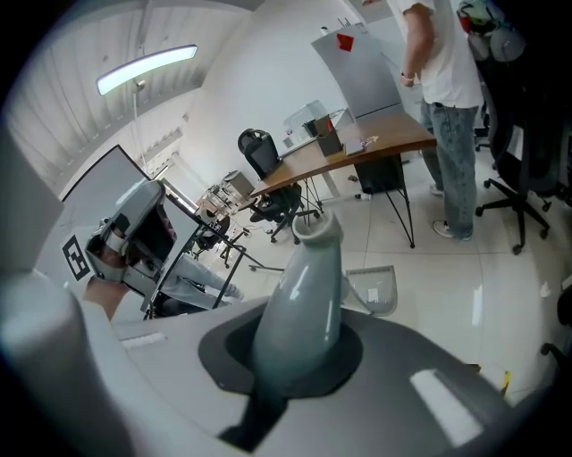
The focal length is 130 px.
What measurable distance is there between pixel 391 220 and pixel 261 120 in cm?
240.4

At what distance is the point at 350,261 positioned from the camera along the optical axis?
95.4cm

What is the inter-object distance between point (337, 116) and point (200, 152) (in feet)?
11.702

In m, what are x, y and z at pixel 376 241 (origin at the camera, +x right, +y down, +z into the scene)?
(0.690, 0.097, 0.926)

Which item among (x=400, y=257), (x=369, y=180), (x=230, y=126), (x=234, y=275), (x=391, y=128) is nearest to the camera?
(x=391, y=128)

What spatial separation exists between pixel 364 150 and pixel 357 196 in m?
0.995

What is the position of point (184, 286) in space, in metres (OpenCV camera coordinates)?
(-0.819, 0.466, 0.881)

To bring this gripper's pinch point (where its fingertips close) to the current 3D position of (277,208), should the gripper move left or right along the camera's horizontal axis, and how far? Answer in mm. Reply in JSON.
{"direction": "left", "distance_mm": 80}

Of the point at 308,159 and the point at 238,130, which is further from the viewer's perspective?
the point at 238,130

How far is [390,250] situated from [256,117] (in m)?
2.652

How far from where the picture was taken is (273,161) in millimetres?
1157

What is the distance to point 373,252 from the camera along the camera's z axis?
35.12 inches

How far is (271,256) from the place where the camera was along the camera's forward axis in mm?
1522

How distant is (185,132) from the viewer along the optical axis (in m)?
2.602

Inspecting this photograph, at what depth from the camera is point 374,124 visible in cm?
54.6

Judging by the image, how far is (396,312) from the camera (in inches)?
22.48

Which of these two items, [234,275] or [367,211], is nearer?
[367,211]

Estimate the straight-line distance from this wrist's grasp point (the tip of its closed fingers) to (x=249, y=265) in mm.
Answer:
1510

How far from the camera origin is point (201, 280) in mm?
1066

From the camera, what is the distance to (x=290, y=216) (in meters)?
1.500

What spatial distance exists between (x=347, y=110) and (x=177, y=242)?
226.2 centimetres

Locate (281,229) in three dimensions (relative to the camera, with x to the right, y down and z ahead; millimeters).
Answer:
(-65, 13, 1754)

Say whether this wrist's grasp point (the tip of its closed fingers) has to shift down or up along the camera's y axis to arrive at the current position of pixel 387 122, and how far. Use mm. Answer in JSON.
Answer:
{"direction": "up", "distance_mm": 588}

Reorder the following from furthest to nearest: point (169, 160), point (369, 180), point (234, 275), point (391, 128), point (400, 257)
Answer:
point (169, 160)
point (234, 275)
point (369, 180)
point (400, 257)
point (391, 128)

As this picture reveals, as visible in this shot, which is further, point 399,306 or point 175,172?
point 175,172

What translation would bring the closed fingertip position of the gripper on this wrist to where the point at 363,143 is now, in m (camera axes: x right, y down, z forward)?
(0.319, -0.404, 0.349)

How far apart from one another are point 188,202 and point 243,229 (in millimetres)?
3369
